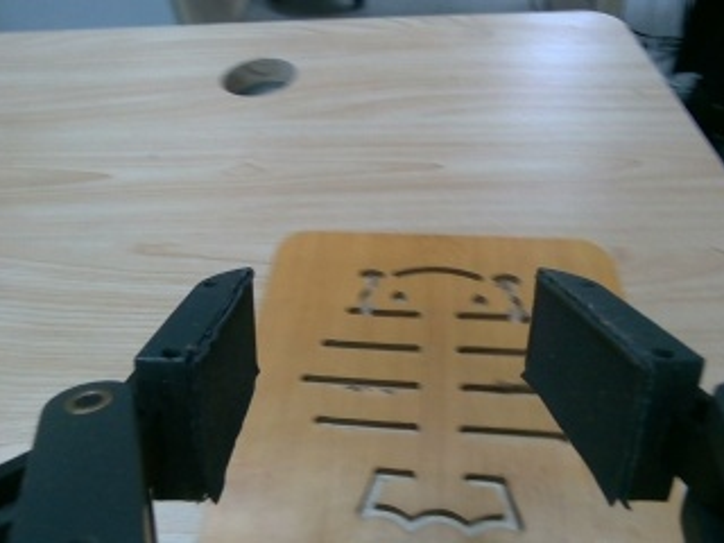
What's the distance from my viewpoint to the surface at column 679, row 329, in millimeters? Answer: About 184 millimetres from the camera.
Tell me how far into the scene the surface at column 428, row 170 sits, measured from the camera. Use millimeters. Answer: It's roughly 250 millimetres from the lens.
Which is nearest the camera out of the surface at column 130, row 93 and the surface at column 623, row 431? Answer: The surface at column 623, row 431.
What distance is the surface at column 363, row 514 from the camera at, in millimeters? Answer: 147 millimetres or so.
What's the distance between the surface at column 623, row 431 and the surface at column 130, row 93, in millimeters? Answer: approx 340 millimetres
How far does the camera sit from the surface at column 471, row 193, in millimeters? Answer: About 238 millimetres from the camera.
